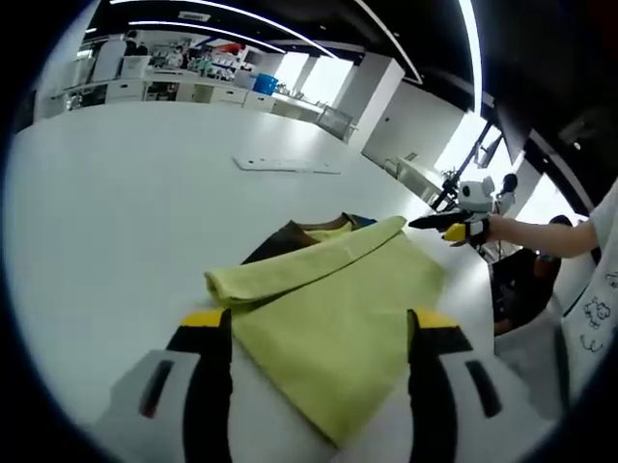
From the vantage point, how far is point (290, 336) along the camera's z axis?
147mm

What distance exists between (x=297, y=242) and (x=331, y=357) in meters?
0.137

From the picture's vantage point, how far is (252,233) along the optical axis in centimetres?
22.7

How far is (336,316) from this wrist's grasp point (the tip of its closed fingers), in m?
0.072

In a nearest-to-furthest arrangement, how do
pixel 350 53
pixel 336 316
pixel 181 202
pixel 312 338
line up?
1. pixel 312 338
2. pixel 336 316
3. pixel 181 202
4. pixel 350 53

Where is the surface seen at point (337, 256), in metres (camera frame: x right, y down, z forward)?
(0.025, 0.038, 0.250)

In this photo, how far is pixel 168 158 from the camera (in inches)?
10.27

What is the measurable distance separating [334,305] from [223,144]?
15.45 inches

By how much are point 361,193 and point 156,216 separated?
435mm

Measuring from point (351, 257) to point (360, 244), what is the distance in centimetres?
3.5

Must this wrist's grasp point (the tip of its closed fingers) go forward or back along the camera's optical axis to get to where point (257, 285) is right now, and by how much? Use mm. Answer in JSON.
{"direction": "forward", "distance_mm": 42}

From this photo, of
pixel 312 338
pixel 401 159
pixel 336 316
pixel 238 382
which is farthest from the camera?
pixel 401 159

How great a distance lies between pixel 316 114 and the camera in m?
2.987

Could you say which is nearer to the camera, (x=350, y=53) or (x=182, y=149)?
(x=182, y=149)

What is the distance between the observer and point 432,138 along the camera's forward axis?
404.5cm

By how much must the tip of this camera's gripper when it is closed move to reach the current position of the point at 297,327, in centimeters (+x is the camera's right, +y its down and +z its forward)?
(-1.4, 3.6, 3.2)

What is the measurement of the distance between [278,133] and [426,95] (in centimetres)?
526.5

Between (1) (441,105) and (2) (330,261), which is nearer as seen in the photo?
(2) (330,261)

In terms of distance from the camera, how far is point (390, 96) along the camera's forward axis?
153.98 inches

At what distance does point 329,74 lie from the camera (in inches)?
192.23

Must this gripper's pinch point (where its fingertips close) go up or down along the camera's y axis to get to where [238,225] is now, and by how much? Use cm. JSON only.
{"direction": "up", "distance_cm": 5.1}

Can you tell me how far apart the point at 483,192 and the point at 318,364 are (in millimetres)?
412

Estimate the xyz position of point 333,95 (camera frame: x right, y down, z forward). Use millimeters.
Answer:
(455, -3732, 4939)

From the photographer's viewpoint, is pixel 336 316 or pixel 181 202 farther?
pixel 181 202

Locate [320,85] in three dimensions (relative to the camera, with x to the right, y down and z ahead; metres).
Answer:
(0.073, -4.247, 5.099)

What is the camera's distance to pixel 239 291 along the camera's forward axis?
5.94 inches

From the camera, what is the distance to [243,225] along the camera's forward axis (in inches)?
9.10
